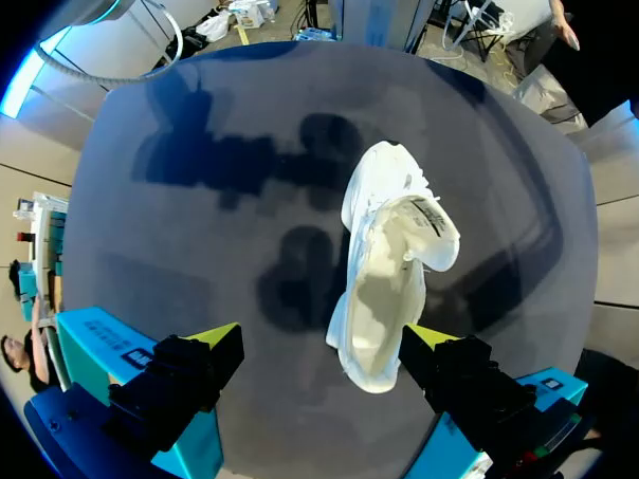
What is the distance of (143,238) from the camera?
0.316 m

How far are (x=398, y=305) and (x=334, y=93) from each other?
0.337 meters

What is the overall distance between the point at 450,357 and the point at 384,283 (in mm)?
205

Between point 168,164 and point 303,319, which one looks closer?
point 303,319

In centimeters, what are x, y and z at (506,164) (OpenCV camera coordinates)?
(34.7, -14.2, 29.1)

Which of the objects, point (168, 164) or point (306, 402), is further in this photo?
point (168, 164)

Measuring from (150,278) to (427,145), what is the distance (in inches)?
20.36

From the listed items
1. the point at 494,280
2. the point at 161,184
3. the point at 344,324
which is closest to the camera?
the point at 344,324

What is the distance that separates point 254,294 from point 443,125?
0.407 meters

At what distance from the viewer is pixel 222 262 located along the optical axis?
0.997ft

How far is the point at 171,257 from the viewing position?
309mm

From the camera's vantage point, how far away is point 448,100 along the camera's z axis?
1.003 ft

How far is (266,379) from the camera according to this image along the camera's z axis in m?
0.287

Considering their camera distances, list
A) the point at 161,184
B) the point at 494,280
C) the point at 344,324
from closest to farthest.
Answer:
the point at 344,324, the point at 494,280, the point at 161,184

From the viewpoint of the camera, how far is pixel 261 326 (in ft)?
0.965

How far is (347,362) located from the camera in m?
0.196

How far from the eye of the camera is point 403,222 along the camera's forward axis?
8.00 inches

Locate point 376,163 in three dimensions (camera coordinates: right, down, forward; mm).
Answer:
(65, -88, 241)

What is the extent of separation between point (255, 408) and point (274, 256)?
10.37 inches

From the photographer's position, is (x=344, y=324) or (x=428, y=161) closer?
(x=344, y=324)

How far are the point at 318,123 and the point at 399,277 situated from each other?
0.252m

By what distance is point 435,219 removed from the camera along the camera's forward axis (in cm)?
13.7

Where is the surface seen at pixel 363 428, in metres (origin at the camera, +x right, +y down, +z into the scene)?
(0.072, 0.318, 0.271)
